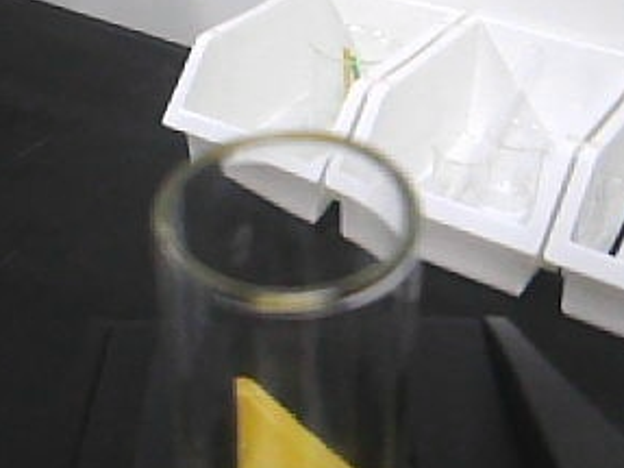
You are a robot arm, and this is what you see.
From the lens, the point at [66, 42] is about 110 cm away.
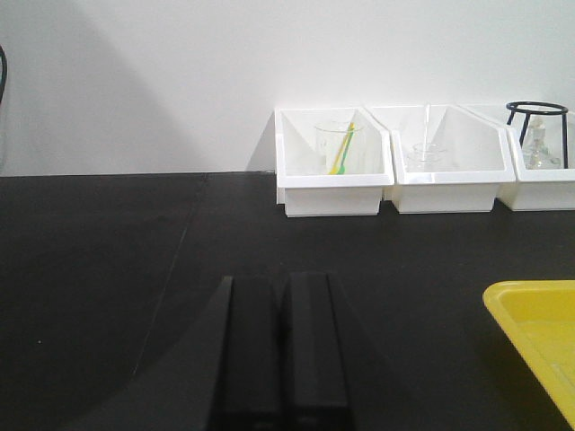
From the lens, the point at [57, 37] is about 72 cm away.
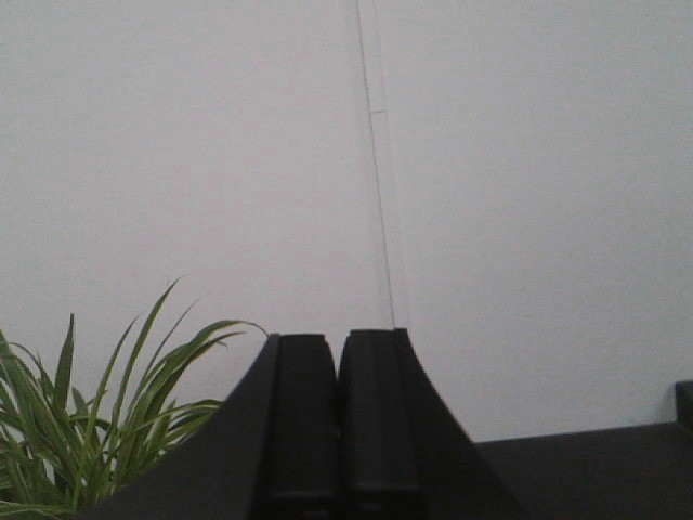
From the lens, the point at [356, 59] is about 86 cm away.
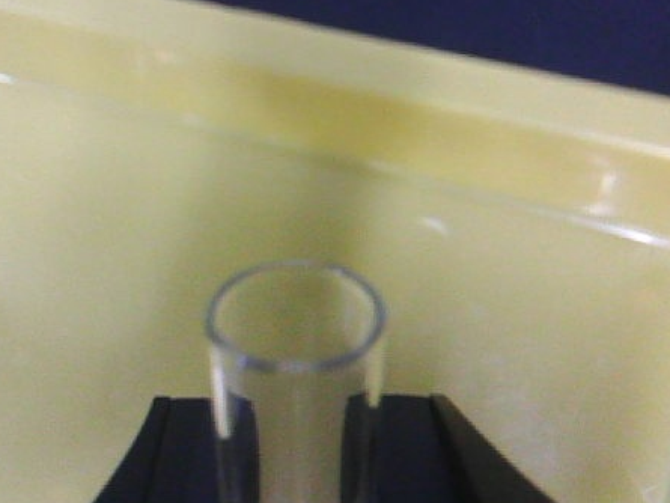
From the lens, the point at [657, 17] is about 21 cm away.
